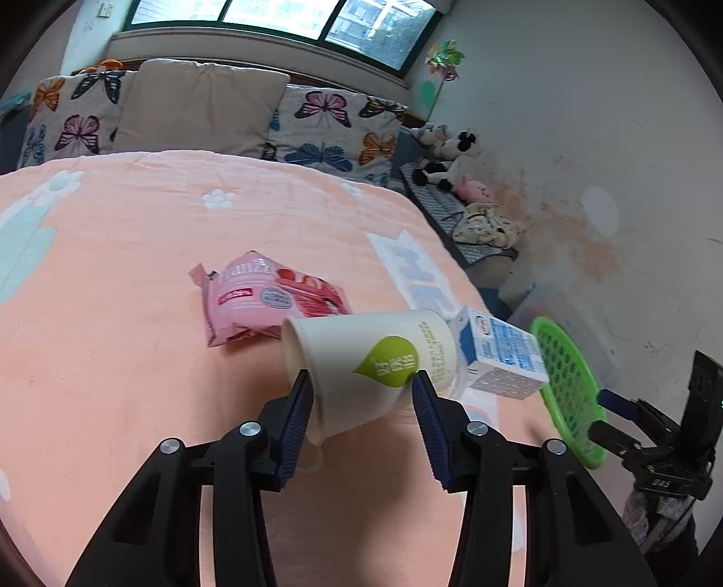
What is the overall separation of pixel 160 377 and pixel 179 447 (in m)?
0.098

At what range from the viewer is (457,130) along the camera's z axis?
1215 mm

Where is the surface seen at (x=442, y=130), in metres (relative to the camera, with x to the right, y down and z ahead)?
(0.413, -0.890, 1.150)

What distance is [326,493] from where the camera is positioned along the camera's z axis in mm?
133

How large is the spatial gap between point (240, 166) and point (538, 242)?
1097mm

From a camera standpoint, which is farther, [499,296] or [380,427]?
[499,296]

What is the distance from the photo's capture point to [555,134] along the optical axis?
782 millimetres

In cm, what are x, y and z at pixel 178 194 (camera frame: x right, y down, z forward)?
(-20.4, -12.7, 24.6)

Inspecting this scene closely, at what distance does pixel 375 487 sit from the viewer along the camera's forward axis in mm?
146

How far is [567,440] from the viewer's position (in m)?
0.230

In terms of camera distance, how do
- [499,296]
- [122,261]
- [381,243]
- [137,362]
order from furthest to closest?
[499,296]
[381,243]
[122,261]
[137,362]

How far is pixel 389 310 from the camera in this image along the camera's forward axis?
10.35 inches

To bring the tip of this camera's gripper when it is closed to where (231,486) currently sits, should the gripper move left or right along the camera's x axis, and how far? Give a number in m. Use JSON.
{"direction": "left", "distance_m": 0.031}

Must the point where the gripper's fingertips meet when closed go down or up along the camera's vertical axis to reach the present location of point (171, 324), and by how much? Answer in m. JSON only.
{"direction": "up", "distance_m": 0.023}

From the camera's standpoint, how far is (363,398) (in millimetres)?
116

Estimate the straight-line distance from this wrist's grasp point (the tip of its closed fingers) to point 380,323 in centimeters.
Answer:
2.9

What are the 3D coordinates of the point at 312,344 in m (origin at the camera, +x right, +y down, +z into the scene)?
(-0.020, 0.015, 0.113)

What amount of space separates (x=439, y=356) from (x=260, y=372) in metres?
0.111

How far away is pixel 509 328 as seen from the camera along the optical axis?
257 millimetres

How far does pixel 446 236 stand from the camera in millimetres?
1072

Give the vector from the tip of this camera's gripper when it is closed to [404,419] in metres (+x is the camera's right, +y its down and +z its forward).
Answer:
(0.032, 0.047, 0.059)

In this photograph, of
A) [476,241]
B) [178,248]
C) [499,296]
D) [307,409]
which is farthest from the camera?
[499,296]

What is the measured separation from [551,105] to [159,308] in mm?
1445

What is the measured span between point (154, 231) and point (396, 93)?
199.3cm

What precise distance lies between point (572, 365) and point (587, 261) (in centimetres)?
62.8

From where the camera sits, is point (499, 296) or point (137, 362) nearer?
point (137, 362)

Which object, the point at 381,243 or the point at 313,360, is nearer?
the point at 313,360
